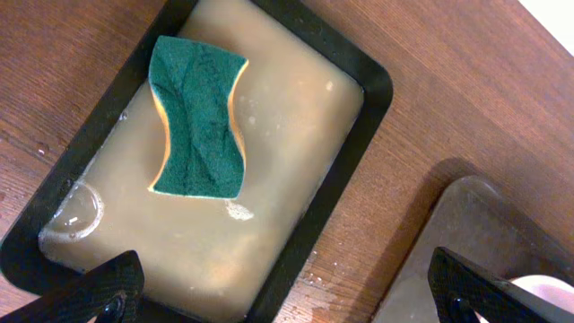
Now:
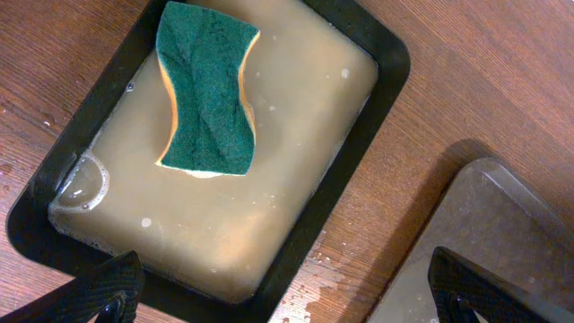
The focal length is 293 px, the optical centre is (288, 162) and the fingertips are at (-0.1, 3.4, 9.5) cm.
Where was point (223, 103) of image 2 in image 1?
[212, 130]
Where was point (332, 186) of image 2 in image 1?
[322, 206]
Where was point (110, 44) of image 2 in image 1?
[105, 75]
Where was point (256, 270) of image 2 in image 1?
[248, 292]
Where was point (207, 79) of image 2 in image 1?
[197, 108]
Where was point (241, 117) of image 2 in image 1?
[230, 142]
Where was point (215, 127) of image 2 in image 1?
[206, 153]
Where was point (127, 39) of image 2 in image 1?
[122, 70]
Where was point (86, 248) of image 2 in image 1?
[77, 274]
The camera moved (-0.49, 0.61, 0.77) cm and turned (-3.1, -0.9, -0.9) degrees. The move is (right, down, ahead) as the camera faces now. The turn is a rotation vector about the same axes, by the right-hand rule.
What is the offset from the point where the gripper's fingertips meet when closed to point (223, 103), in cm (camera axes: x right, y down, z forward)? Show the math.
Same point in image 1: (212, 130)
Lens distortion: small
Without the rotation = (212, 130) rotated by (3.1, 0.9, 0.9) degrees = (217, 113)
Shift in y = 113 − 103 = 10 px
Pixels from centre = 113 − 162 = -49 px
Depth = (focal length × move down − pixels from centre × move ahead) ÷ shift = (293 × 0.61 − (-49) × 0.77) ÷ 10 = (178.73 − (-37.73)) ÷ 10 = 216.46 ÷ 10 = 21.6 cm
Right of the camera = (x − centre x) × depth ÷ focal length = (223 − 288) × 21.6 ÷ 293 = -4.8 cm
Down from the camera = (y − centre y) × depth ÷ focal length = (103 − 162) × 21.6 ÷ 293 = -4.3 cm
From the fingertips = (right, down, depth) − fingertips = (-4.8, -4.3, 21.6) − (-0.1, 3.4, 9.5) = (-4.7, -7.7, 12.1) cm
Between the fingers? no
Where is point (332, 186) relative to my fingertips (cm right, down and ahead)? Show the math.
Same point in image 1: (322, 206)
Lens distortion: small
Without the rotation = (322, 206) rotated by (3.1, 0.9, 0.9) degrees = (326, 191)
Shift in x = 326 − 332 = -6 px, too small to triangulate
Depth by eye ≈ 24.7 cm
Right of the camera = (x − centre x) × depth ÷ focal length = (332 − 288) × 24.7 ÷ 293 = 3.7 cm
Down from the camera = (y − centre y) × depth ÷ focal length = (186 − 162) × 24.7 ÷ 293 = 2.0 cm
From the fingertips = (right, down, depth) − fingertips = (3.7, 2.0, 24.7) − (-0.1, 3.4, 9.5) = (3.8, -1.4, 15.2) cm
Between the fingers? no
